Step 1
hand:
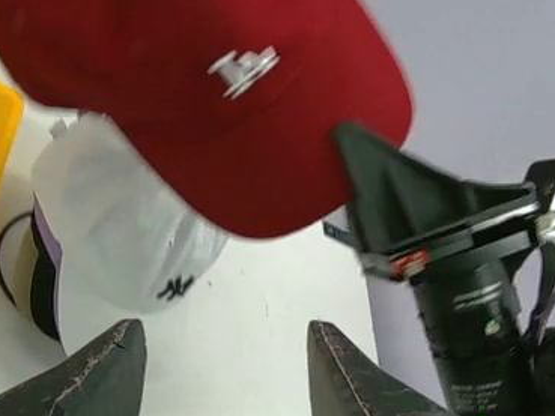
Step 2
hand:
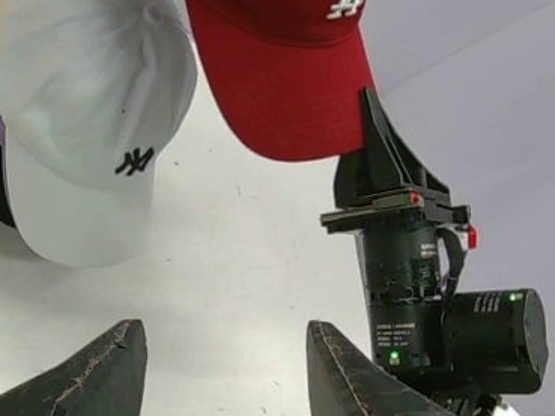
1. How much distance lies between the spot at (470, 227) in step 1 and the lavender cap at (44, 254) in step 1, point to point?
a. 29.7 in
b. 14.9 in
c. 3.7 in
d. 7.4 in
b
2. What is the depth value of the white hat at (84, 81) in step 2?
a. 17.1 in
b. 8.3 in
a
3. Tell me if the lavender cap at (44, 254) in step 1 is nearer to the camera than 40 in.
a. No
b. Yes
b
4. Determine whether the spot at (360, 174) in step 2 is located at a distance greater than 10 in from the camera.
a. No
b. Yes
b
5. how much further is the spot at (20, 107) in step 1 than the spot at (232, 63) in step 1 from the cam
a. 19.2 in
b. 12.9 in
b
